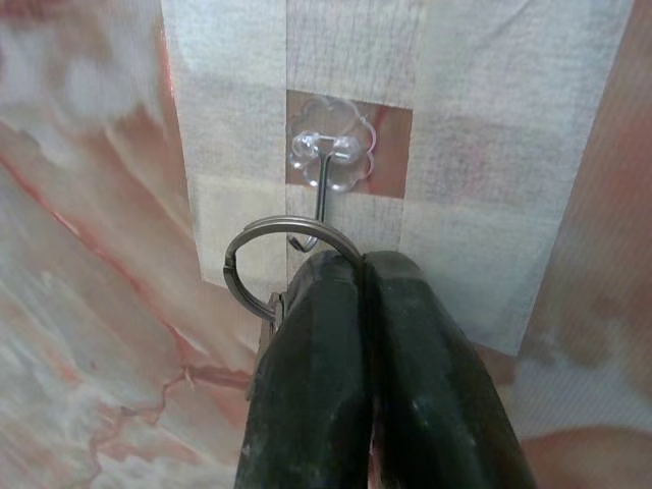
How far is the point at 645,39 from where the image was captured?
7.7 cm

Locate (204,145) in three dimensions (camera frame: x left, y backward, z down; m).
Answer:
(0.037, -0.124, -0.029)

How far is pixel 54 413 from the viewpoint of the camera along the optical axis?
10.88 inches

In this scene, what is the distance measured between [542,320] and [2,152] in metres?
0.20

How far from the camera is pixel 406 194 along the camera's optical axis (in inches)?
4.28

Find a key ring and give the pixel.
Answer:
(290, 267)

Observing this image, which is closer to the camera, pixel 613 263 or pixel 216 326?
pixel 613 263

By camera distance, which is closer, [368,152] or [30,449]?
[368,152]

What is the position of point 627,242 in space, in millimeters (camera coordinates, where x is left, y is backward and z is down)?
(-72, -96, 1)

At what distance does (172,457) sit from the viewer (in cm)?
24.4

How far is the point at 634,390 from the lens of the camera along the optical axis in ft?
0.37

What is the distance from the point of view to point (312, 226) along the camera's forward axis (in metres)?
0.12

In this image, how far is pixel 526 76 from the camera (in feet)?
0.28

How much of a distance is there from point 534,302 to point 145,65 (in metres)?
0.13

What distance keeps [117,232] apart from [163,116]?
2.37 inches

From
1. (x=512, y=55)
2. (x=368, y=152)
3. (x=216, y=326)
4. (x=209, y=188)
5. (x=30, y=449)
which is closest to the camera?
(x=512, y=55)

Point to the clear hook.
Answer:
(328, 168)

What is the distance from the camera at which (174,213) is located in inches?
5.64

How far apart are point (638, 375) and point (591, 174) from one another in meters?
0.06
